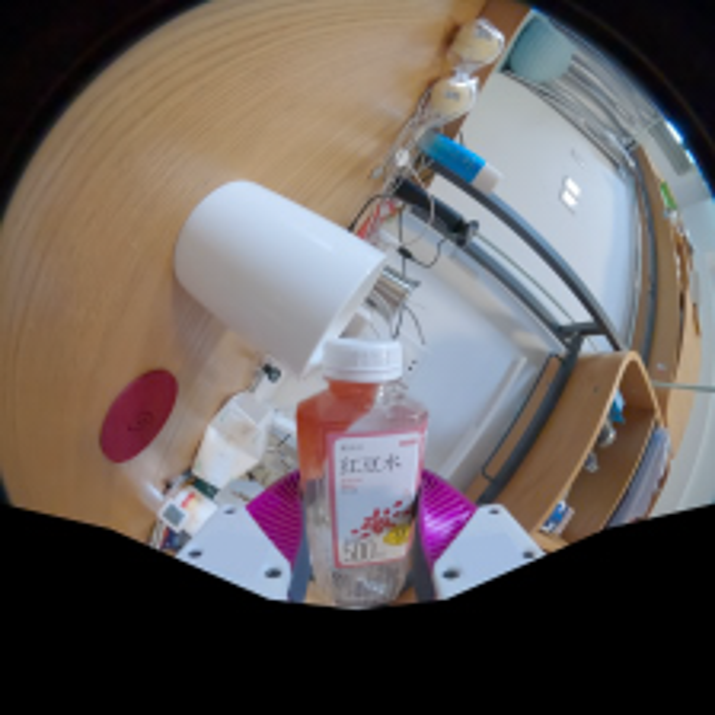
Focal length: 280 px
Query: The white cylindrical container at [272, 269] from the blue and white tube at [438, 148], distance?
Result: 335 millimetres
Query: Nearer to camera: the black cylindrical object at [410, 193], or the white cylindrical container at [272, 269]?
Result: the white cylindrical container
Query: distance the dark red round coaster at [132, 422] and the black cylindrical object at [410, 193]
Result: 441 millimetres
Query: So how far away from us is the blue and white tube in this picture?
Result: 281 millimetres
